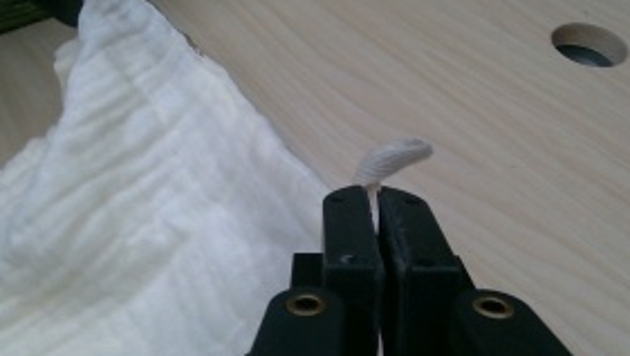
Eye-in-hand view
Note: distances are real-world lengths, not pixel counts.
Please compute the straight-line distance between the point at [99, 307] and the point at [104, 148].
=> About 2.4in
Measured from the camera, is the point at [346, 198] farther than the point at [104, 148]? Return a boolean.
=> False
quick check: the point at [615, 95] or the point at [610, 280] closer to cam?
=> The point at [610, 280]
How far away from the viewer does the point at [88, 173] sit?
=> About 7.0in
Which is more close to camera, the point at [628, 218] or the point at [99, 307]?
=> The point at [99, 307]
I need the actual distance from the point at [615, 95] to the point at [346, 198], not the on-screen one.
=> About 10.3in
